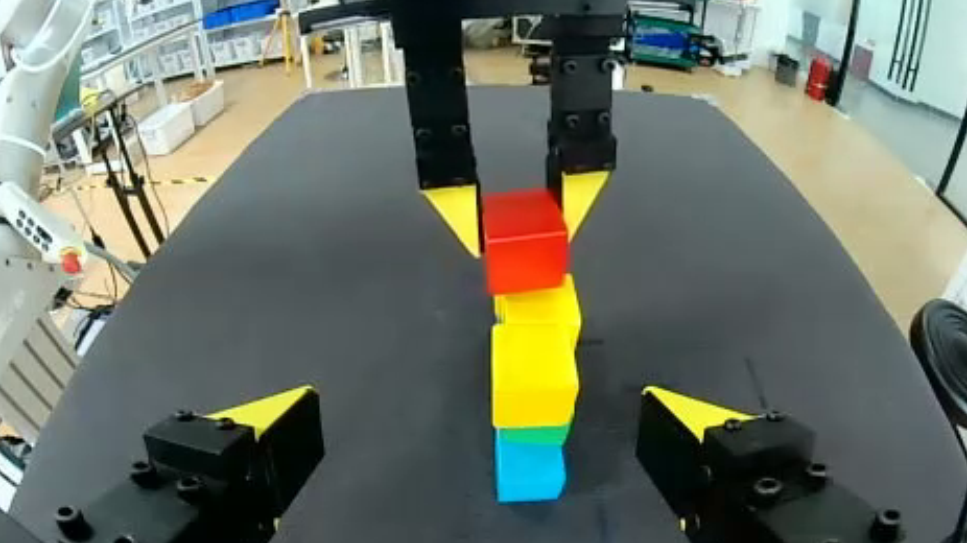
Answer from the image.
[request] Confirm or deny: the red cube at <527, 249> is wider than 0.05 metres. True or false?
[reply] False.
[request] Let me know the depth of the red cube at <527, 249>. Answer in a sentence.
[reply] From the lens, the red cube at <527, 249> is about 0.168 metres away.
